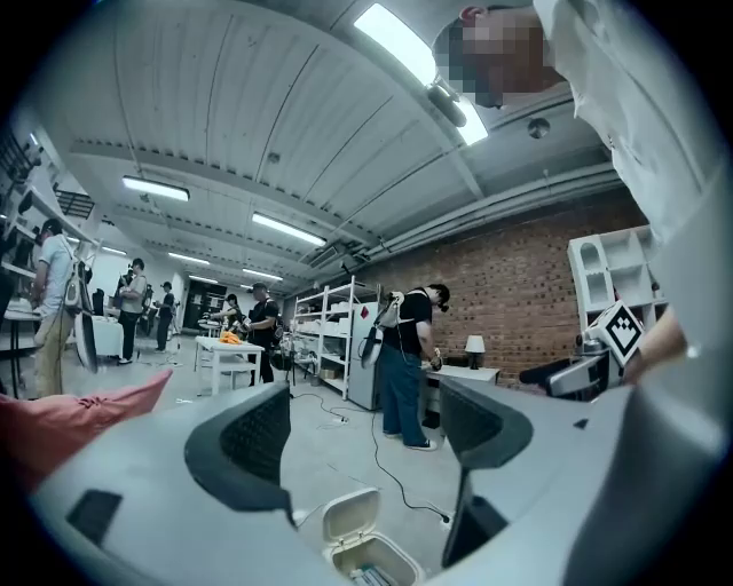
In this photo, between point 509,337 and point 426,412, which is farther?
point 426,412

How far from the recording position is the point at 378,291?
10.570 feet

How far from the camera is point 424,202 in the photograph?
2.24m

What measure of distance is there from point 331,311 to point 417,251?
1942mm

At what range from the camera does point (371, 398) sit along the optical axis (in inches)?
83.46

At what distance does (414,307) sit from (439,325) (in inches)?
39.27

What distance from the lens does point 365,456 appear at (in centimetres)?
117.5

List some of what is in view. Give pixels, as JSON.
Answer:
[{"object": "bin", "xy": [363, 553]}]

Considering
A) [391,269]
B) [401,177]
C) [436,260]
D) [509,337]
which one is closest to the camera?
[509,337]

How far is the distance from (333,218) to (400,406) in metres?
2.77

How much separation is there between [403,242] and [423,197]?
2.453 ft

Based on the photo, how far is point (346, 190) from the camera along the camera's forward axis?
216.2cm

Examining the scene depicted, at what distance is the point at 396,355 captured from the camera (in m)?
1.51

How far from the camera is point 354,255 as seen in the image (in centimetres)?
339.0

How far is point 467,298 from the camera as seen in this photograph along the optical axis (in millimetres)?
2029

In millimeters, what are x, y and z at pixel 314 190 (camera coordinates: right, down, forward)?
(-707, -1494, 2168)

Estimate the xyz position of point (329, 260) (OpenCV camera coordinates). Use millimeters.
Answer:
(-801, -814, 3833)
